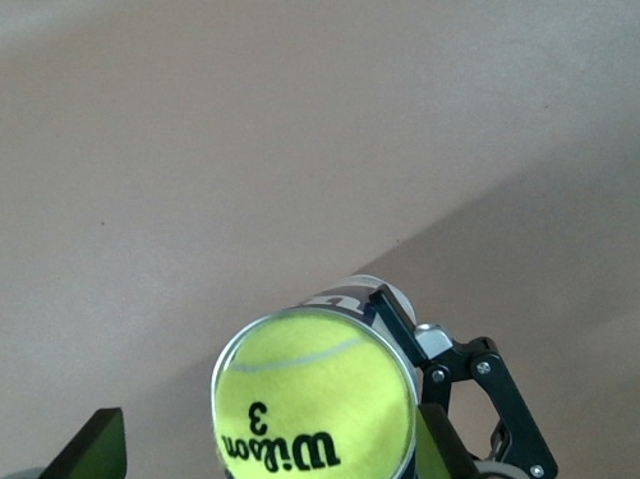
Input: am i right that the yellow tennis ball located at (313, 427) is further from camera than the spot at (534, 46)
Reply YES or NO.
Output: NO
